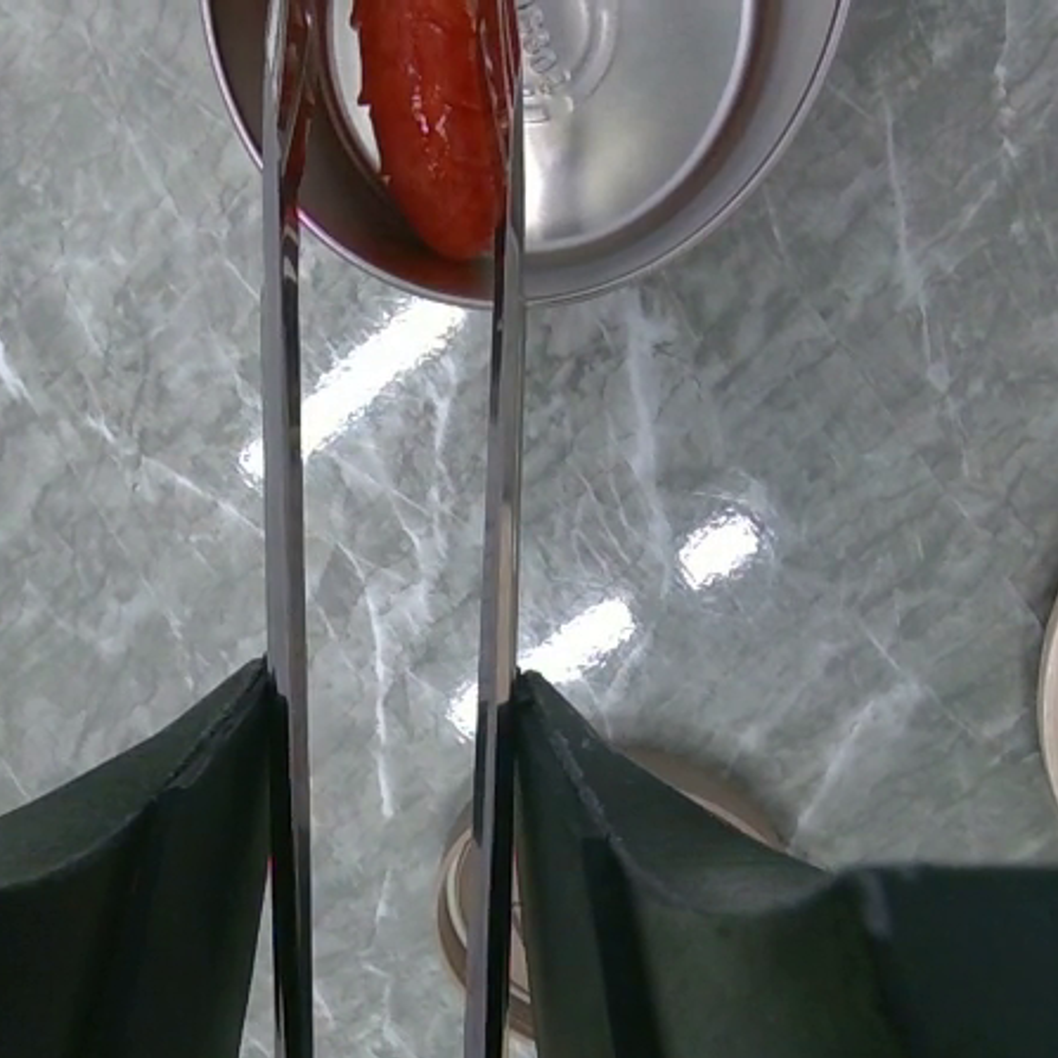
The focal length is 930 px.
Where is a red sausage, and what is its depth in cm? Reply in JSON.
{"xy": [424, 93], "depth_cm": 19.3}
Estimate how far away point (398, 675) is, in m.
0.29
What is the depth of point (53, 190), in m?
0.25
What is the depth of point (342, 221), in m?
0.19
